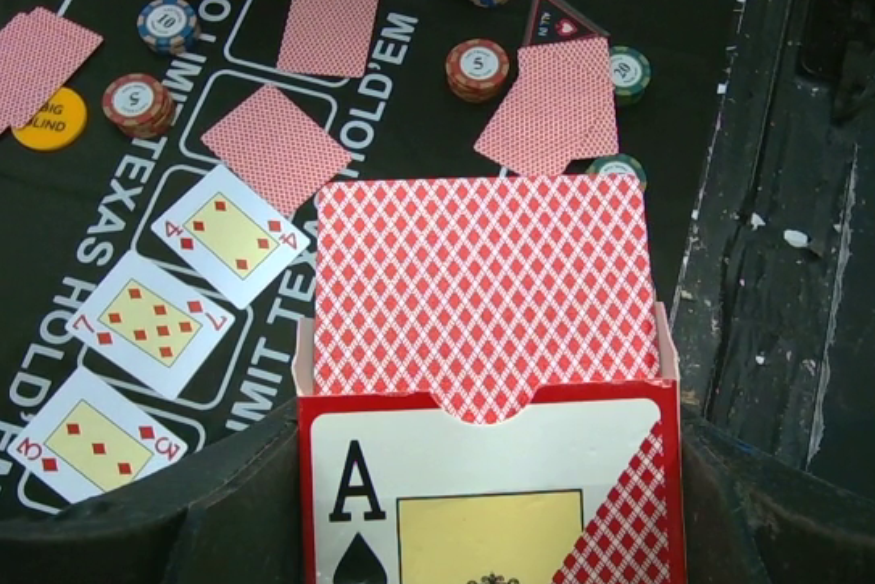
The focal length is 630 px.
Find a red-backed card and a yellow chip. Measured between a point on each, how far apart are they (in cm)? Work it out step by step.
Red-backed card: at (266, 141), depth: about 43.1 cm
Yellow chip: at (58, 121), depth: about 42.6 cm
Difference in the image plane: about 14.2 cm
Depth difference = 43.1 - 42.6 = 0.5 cm
Distance = sqrt(difference in the image plane^2 + depth difference^2) = sqrt(14.2^2 + 0.5^2) = 14.2 cm
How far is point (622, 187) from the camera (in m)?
0.123
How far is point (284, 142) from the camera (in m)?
0.432
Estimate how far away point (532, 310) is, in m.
0.114
